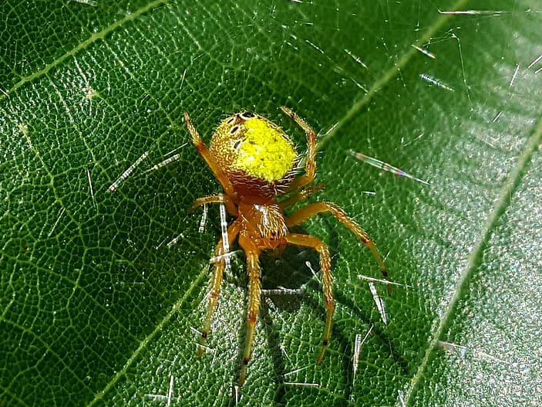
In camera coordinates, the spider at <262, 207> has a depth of 58 mm.
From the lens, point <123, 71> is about 56 mm away.
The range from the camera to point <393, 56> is 61 mm.
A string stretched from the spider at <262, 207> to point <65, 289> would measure 11 mm.
